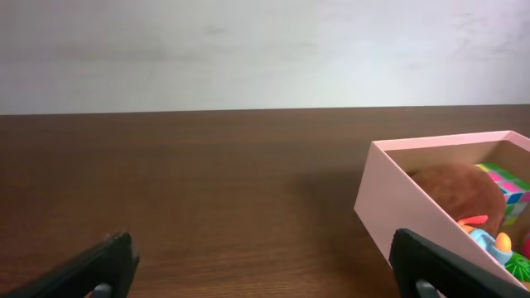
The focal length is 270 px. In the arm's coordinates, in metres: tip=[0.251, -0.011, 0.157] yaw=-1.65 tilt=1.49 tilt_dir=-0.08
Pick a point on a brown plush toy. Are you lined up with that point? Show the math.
Brown plush toy: pixel (460, 187)
Where the gripper would land if lowered straight down: below the image
Error right in the image ≈ 0.204 m
Error up in the image ≈ 0.156 m
Image right, in the arm's axes = (cos(yaw), sin(yaw)) = (cos(-1.65), sin(-1.65)) = (-0.079, -0.997)
Image up, in the arm's axes = (-sin(yaw), cos(yaw)) = (0.997, -0.079)
Move = error right · image right + error up · image up = 0.204 · (-0.079, -0.997) + 0.156 · (0.997, -0.079) = (0.139, -0.216) m
New position = tip + move = (0.251, -0.011) + (0.139, -0.216) = (0.390, -0.227) m
Length of the move = √(0.139² + (-0.216)²) = 0.257 m
Lined up (within 0.02 m)? 0.257 ≥ 0.02, so no
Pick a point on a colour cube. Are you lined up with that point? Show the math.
Colour cube: pixel (514, 186)
Where the gripper would land if lowered straight down: below the image
Error right in the image ≈ 0.284 m
Error up in the image ≈ 0.176 m
Image right, in the arm's axes = (cos(yaw), sin(yaw)) = (cos(-1.65), sin(-1.65)) = (-0.079, -0.997)
Image up, in the arm's axes = (-sin(yaw), cos(yaw)) = (0.997, -0.079)
Move = error right · image right + error up · image up = 0.284 · (-0.079, -0.997) + 0.176 · (0.997, -0.079) = (0.153, -0.297) m
New position = tip + move = (0.251, -0.011) + (0.153, -0.297) = (0.404, -0.308) m
Length of the move = √(0.153² + (-0.297)²) = 0.334 m
Lined up (within 0.02 m)? 0.334 ≥ 0.02, so no
